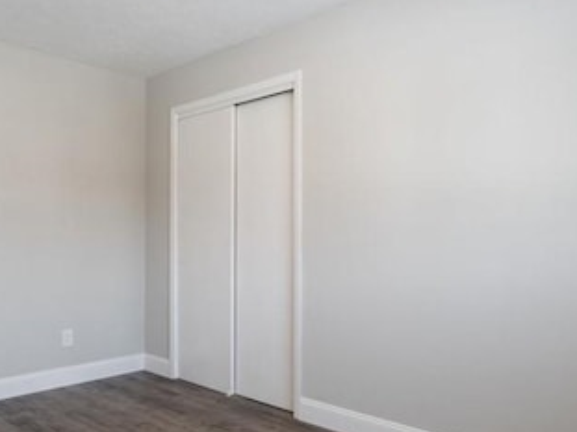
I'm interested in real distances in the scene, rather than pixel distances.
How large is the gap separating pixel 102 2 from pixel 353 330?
2490mm

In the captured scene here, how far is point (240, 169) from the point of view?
3812 mm

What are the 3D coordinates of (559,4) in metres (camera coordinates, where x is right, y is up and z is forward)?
(1.19, 0.93, 2.42)

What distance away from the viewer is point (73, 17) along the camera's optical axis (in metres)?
3.30

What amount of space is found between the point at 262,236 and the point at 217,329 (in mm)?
852

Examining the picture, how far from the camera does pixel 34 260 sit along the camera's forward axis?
3.79m

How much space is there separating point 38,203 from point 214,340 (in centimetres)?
174

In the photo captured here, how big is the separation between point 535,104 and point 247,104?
2001mm

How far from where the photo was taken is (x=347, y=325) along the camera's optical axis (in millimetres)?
3047

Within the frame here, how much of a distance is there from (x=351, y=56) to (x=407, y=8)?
0.40 metres

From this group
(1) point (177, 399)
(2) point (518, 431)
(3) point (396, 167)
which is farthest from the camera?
(1) point (177, 399)

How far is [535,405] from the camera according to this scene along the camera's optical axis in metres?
2.34

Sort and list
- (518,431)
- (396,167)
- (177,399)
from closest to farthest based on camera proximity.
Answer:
(518,431) → (396,167) → (177,399)

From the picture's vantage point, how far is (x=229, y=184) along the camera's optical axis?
3864 millimetres

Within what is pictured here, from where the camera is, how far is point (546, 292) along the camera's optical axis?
236 cm

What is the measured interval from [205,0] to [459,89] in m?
1.57

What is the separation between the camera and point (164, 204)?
14.3 ft

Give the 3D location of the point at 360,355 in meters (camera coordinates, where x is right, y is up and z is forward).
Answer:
(0.42, -0.83, 2.97)

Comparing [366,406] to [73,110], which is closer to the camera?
[366,406]

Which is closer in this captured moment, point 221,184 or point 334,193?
point 334,193

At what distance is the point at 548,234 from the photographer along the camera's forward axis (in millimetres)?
2368

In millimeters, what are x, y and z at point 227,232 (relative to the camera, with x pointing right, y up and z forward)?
(-480, -140, 3852)

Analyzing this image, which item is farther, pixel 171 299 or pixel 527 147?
pixel 171 299
